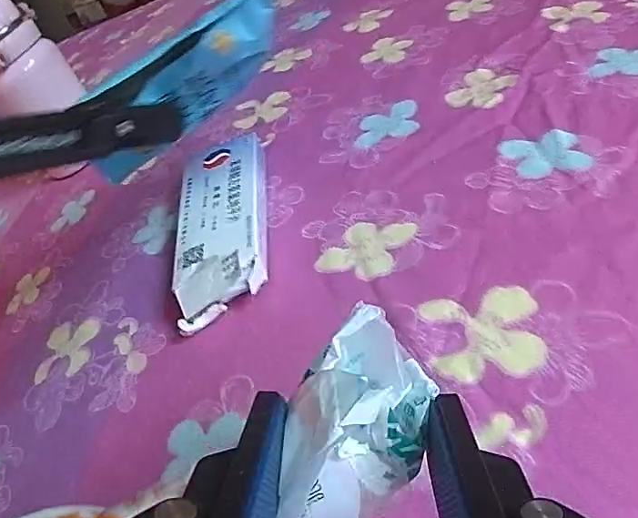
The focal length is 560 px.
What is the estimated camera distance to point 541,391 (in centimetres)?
16.8

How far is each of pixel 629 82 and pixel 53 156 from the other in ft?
0.88

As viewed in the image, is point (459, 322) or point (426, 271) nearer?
point (459, 322)

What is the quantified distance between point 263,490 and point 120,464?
0.16m

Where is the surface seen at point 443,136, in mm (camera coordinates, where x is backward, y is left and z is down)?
(-275, -63, -63)

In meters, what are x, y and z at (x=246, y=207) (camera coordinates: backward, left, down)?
(-0.267, 0.035, -0.025)

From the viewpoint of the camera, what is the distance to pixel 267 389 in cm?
21.3

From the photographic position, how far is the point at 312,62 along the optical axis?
1.291 feet

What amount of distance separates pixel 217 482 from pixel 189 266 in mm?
178

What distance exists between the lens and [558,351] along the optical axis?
174mm

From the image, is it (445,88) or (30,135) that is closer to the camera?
(30,135)

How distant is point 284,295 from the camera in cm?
24.3

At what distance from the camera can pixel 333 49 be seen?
0.40 metres

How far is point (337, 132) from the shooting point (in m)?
0.32

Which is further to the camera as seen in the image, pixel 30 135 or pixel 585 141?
pixel 585 141

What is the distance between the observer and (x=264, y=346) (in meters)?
0.23

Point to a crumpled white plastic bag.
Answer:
(360, 437)

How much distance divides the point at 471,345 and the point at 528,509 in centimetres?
12.1
